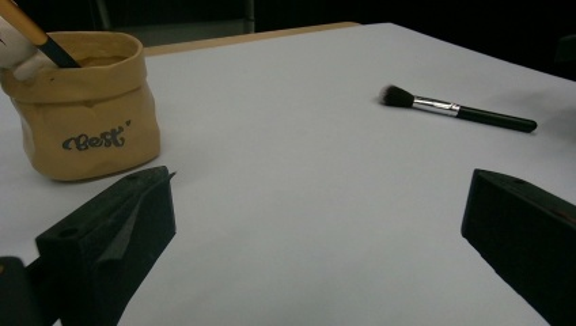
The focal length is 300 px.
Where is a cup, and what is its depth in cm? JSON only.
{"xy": [84, 116], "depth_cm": 17.2}
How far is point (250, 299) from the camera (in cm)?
14.6
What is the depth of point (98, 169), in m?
0.196
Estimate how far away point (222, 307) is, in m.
0.142
